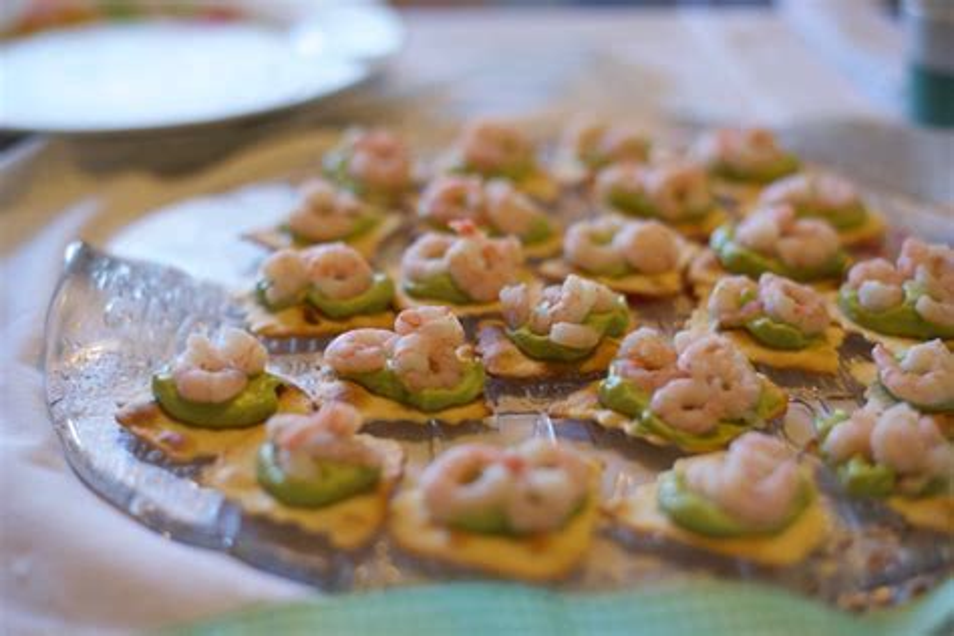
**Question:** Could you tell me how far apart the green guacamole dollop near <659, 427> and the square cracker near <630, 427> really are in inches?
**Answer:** 0.3 in

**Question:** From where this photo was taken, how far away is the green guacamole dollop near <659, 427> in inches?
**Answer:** 18.6 in

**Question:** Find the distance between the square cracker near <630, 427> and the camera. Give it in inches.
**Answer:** 18.8 in

